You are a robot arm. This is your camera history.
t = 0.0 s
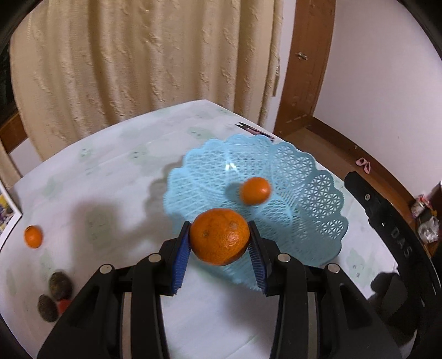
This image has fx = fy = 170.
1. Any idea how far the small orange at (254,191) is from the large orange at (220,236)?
110 mm
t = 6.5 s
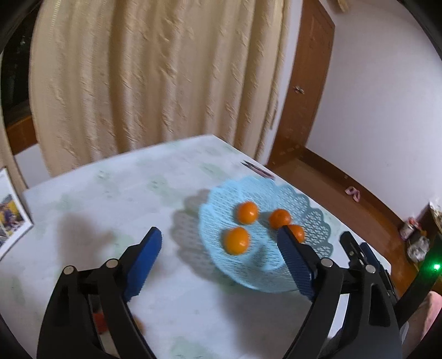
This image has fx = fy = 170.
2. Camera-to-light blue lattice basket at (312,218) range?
271 mm
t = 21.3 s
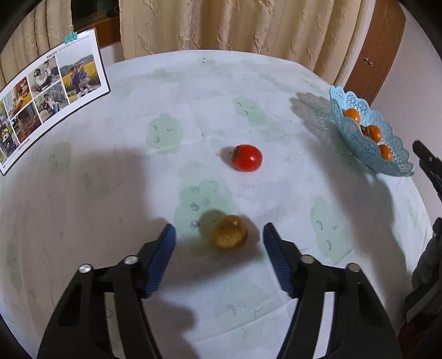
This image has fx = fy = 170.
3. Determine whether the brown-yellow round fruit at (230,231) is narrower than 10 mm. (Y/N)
N
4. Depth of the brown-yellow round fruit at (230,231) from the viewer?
108 mm
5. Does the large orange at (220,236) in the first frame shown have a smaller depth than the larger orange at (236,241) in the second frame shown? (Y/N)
Y
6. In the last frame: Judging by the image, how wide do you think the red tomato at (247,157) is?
29 mm
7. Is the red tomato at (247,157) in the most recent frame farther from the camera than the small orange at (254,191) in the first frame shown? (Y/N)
N
